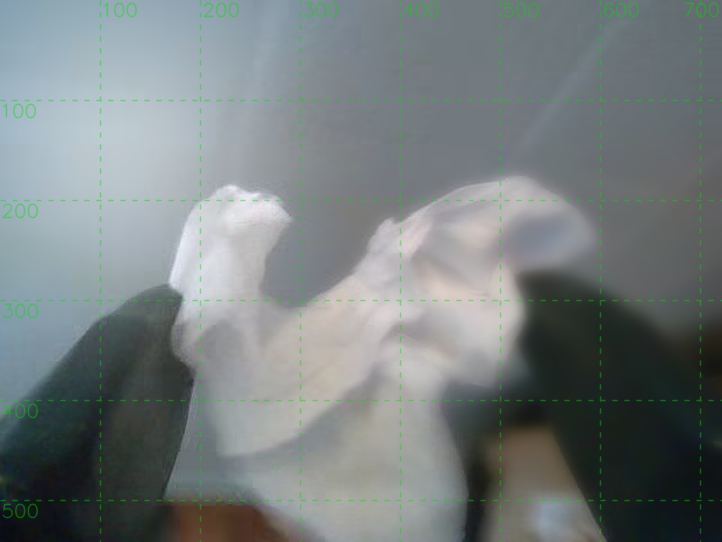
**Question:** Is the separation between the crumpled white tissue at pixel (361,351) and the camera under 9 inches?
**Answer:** yes

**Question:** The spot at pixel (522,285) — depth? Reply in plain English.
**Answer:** The scene depth at the spot at pixel (522,285) is 3.6 inches.

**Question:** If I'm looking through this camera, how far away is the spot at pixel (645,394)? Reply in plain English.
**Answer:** In this image, the depth of the spot at pixel (645,394) is roughly 2.4 inches.

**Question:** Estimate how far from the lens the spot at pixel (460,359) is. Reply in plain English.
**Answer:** The spot at pixel (460,359) lies at roughly 3.5 inches from the camera.

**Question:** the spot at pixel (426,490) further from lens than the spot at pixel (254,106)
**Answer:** no

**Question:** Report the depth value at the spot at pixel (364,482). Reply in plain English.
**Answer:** The camera is separated from the spot at pixel (364,482) by 3.4 inches.

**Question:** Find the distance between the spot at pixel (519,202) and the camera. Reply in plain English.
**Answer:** The image puts the spot at pixel (519,202) at a depth of 3.9 inches.

